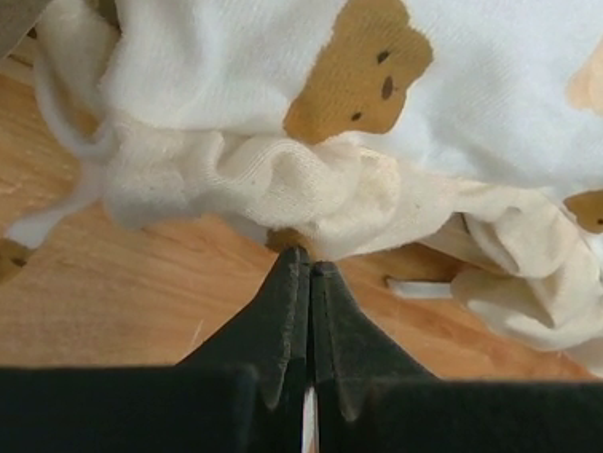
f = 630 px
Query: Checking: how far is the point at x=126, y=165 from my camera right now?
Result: approx. 0.121 m
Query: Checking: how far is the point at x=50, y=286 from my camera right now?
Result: approx. 0.266 m
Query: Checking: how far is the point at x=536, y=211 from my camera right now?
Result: approx. 0.228 m
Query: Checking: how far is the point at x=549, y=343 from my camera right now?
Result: approx. 0.307 m
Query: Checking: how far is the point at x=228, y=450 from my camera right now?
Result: approx. 0.037 m
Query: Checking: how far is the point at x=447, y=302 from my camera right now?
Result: approx. 0.427 m
